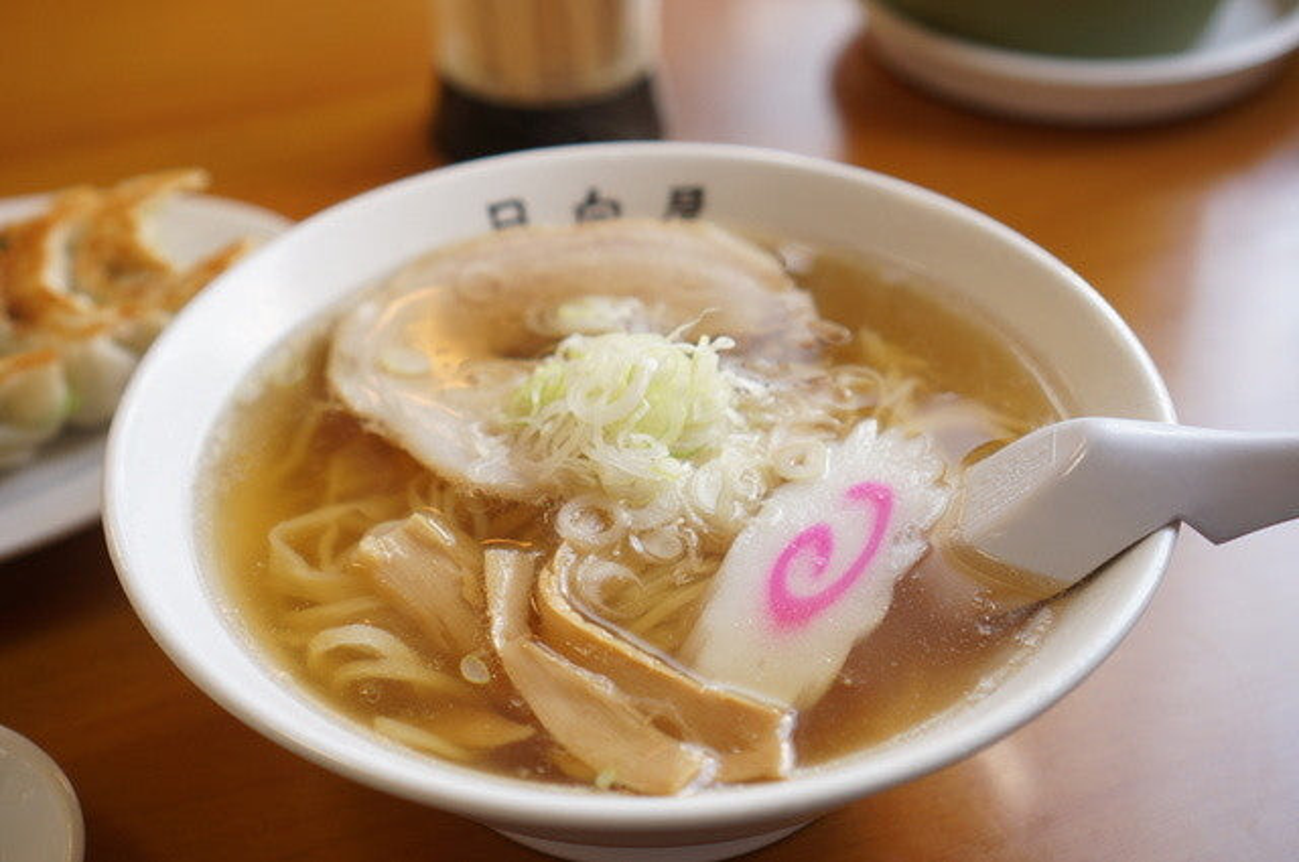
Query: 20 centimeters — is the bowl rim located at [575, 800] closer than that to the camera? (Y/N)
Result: N.
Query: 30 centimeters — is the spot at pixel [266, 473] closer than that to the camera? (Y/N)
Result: N.
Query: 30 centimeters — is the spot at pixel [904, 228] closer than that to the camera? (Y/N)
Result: N.
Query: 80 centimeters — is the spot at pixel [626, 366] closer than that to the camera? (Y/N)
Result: Y.
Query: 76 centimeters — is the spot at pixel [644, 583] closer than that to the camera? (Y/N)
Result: Y.
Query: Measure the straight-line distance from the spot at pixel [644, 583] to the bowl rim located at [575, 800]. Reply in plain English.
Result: I'd say 7.7 centimeters.
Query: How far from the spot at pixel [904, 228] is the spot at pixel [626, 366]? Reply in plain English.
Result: 9.0 centimeters or so.
